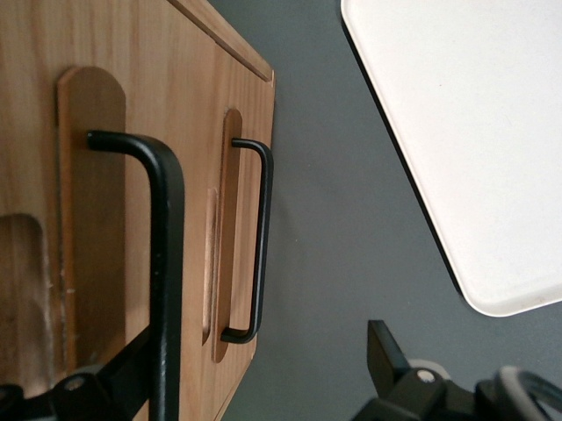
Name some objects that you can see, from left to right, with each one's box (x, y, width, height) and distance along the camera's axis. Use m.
wooden cabinet: [0, 0, 275, 420]; 0.183 m
white tray: [342, 0, 220, 317]; 0.335 m

